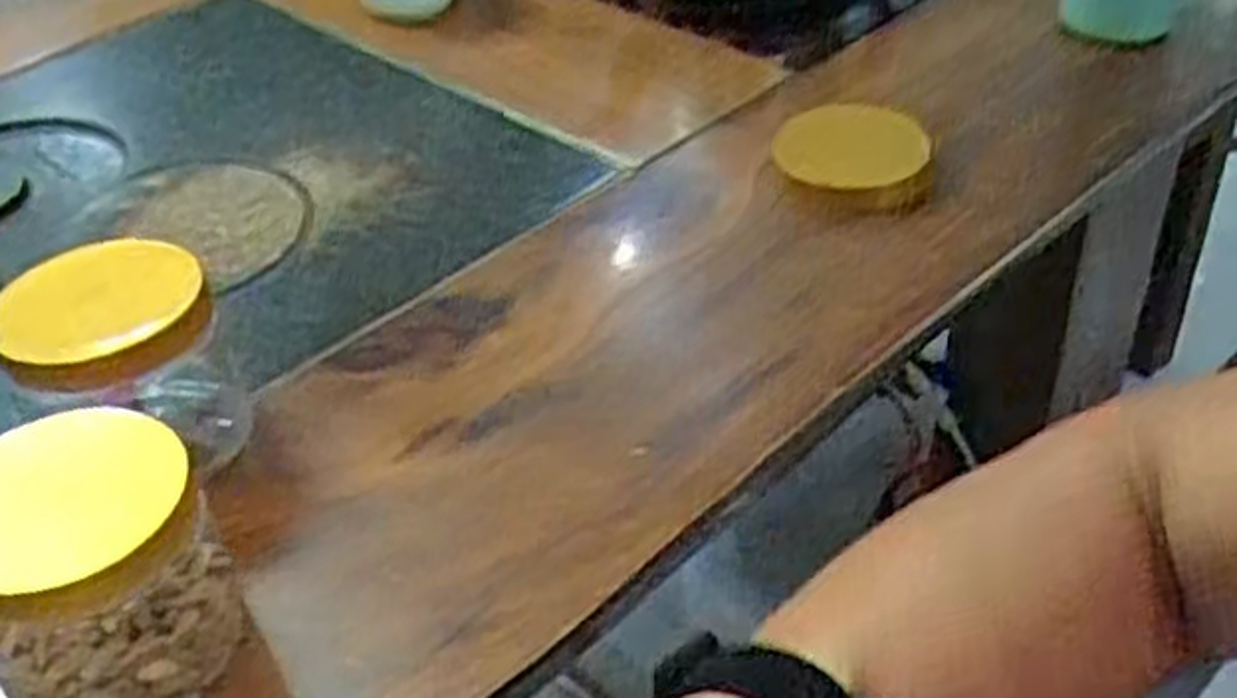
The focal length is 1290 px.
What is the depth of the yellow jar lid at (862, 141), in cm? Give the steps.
Edge pixels: (771, 146), (933, 147)
Physical size ≈ 9.4 cm
Size in pixels = √((933 − 771)² + (147 − 146)²) = 162 px
Depth = focal length × physical size / size in pixels = 1290 × 9.4 / 162 = 74.9 cm
